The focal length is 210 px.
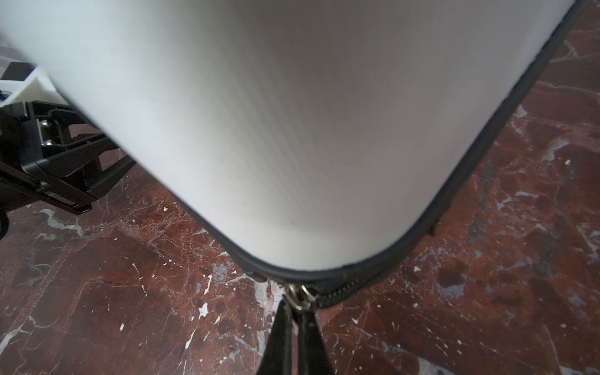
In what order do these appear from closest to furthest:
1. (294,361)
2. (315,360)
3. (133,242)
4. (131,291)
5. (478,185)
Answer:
(315,360) → (294,361) → (478,185) → (131,291) → (133,242)

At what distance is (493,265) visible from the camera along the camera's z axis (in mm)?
159

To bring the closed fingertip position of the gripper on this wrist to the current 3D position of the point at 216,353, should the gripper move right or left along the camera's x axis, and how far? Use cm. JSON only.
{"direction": "left", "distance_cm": 6.0}

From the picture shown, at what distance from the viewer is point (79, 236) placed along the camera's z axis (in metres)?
0.27

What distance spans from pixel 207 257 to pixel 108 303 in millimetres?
109

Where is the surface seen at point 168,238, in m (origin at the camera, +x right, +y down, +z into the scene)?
(-0.137, 0.052, 0.236)

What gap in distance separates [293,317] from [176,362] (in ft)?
0.52

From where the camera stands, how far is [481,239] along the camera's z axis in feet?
0.55

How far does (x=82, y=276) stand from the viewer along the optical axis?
0.780 ft

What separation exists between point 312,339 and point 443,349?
0.13m

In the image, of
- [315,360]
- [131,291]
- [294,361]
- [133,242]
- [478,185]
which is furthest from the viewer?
[133,242]

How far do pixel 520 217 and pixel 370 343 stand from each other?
0.15m

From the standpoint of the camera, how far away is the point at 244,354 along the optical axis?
167 millimetres

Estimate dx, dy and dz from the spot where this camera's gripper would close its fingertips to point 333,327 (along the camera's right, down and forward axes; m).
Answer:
(0.033, 0.049, 0.067)

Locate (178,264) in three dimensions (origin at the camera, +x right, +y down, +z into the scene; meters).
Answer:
(-0.117, 0.072, 0.218)

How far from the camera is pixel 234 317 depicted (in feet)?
0.59

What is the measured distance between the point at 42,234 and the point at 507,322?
504 millimetres

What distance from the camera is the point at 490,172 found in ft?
0.63

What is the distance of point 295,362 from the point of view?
156 mm

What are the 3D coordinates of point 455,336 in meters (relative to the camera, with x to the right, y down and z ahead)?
(0.112, 0.094, 0.144)

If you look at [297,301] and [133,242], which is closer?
[297,301]

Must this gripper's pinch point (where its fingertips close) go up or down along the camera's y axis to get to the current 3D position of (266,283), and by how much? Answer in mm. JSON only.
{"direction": "down", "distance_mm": 28}

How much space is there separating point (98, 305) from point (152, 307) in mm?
67

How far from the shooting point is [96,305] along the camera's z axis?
0.708ft

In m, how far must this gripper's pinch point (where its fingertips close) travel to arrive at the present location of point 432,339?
0.12

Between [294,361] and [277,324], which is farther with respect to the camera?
[294,361]

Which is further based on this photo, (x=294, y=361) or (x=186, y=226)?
(x=186, y=226)
